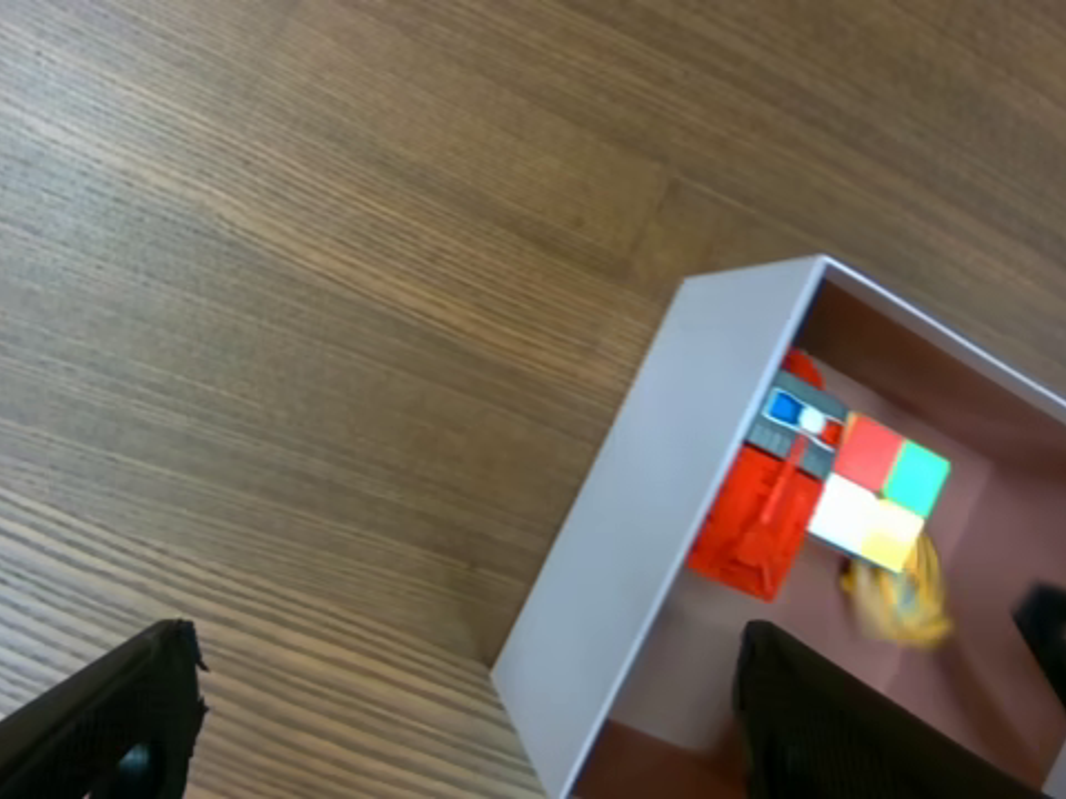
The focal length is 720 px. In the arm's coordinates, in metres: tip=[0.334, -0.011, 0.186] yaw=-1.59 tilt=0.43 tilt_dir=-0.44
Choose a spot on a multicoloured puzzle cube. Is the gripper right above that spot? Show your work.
Multicoloured puzzle cube: at (887, 476)
Spot straight below the gripper: (379, 454)
Gap right in the image ≈ 0.189 m
Gap up in the image ≈ -0.005 m
Image right, in the arm's axes = (cos(yaw), sin(yaw)) = (cos(-1.59), sin(-1.59)) = (-0.019, -1.000)
Image up, in the arm's axes = (-sin(yaw), cos(yaw)) = (1.000, -0.019)
Move = gap right × image right + gap up × image up = 0.189 × (-0.019, -1.000) + (-0.005) × (1.000, -0.019) = (-0.009, -0.189) m
New position = tip + move = (0.334, -0.011) + (-0.009, -0.189) = (0.325, -0.200) m
Distance to move = √((-0.009)² + (-0.189)²) = 0.189 m
Lined up (within 0.02 m)? 0.189 ≥ 0.02, so no
